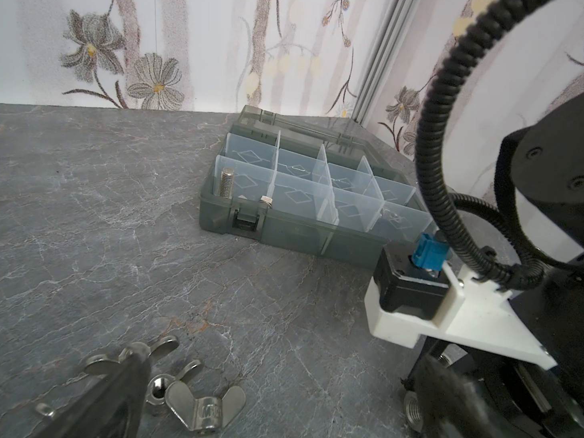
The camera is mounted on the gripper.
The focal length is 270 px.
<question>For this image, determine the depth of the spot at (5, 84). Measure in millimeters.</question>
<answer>364 millimeters.</answer>
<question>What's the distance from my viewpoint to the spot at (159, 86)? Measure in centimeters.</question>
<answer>48.8 centimeters.</answer>
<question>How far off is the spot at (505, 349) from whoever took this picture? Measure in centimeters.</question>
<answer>14.7 centimeters.</answer>
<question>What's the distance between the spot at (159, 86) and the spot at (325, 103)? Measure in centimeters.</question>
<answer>44.3 centimeters.</answer>
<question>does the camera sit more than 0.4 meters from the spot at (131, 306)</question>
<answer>No.</answer>
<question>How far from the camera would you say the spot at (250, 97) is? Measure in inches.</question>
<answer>24.2 inches.</answer>
